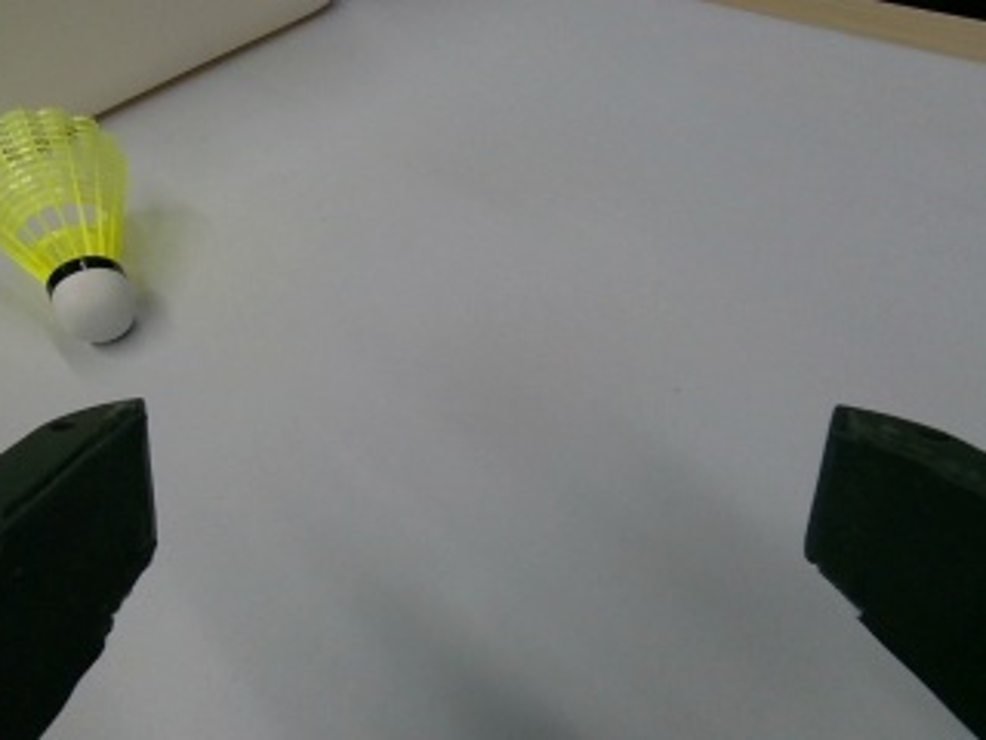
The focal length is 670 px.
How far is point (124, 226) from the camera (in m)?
0.285
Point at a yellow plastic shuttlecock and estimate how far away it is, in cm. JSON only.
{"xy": [35, 174], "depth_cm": 23.2}
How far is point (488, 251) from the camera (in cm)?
24.5
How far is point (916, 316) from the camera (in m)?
0.202
